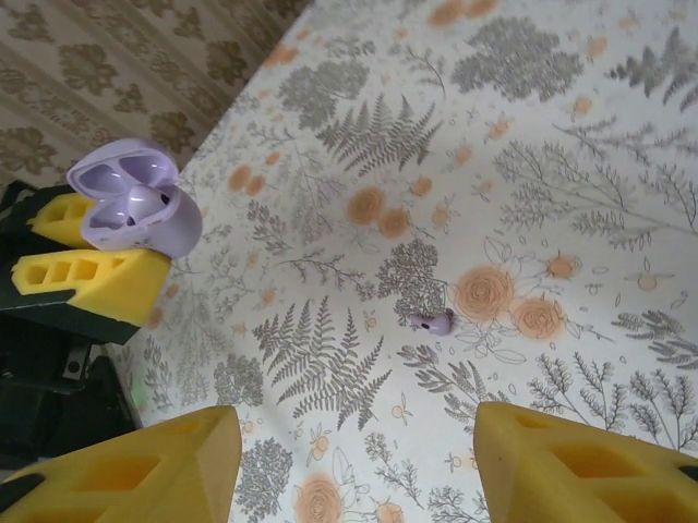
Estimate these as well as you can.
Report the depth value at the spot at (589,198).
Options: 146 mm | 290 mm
290 mm
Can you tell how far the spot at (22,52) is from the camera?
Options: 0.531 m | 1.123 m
0.531 m
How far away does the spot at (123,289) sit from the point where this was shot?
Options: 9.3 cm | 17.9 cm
17.9 cm
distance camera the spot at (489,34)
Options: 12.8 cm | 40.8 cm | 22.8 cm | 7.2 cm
40.8 cm
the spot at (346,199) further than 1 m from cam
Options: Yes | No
No
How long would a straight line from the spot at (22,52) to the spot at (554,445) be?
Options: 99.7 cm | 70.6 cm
70.6 cm
